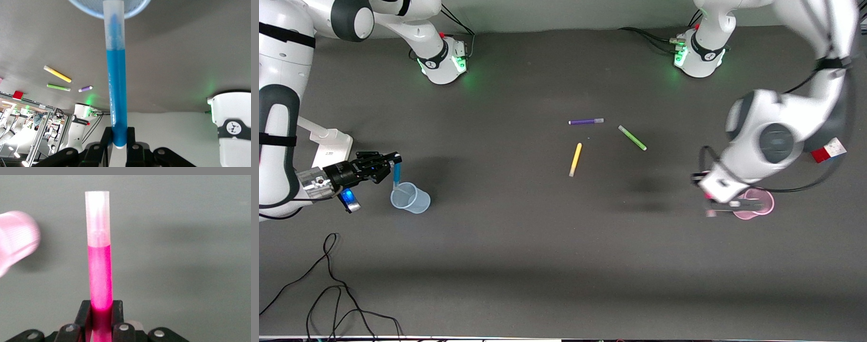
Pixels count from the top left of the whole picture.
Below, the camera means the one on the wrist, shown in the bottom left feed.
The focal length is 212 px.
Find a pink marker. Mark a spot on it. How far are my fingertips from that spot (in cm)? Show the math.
Where the fingertips would meet: pixel (102, 321), depth ~ 16.4 cm
Pink marker: pixel (100, 272), depth ~ 13.8 cm
Forward = object depth - fingertip depth = 13.8 - 16.4 = -2.6 cm
Right of the fingertips ~ 0.0 cm
Down from the fingertips ~ -4.2 cm
Distance = sqrt(forward**2 + right**2 + down**2) = sqrt((-2.6)**2 + 0.0**2 + (-4.2)**2) = 4.9 cm
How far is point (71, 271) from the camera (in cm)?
37.5
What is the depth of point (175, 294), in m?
0.374
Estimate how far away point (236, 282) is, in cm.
36.1
